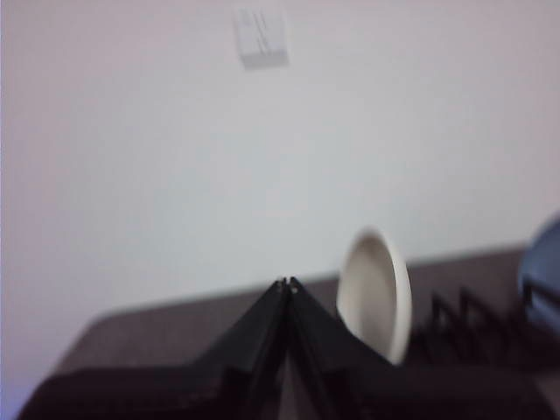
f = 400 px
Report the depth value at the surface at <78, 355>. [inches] That's 27.2 inches.
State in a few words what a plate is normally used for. Serving or holding food
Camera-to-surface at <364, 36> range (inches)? It's about 30.3 inches away.
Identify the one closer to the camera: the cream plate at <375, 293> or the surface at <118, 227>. The cream plate at <375, 293> is nearer.
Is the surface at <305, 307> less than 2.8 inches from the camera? no
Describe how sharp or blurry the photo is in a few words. Very blurry, out of focus
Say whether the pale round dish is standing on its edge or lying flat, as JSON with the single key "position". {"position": "standing on its edge"}
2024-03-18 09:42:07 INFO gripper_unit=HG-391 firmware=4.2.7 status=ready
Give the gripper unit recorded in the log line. HG-391
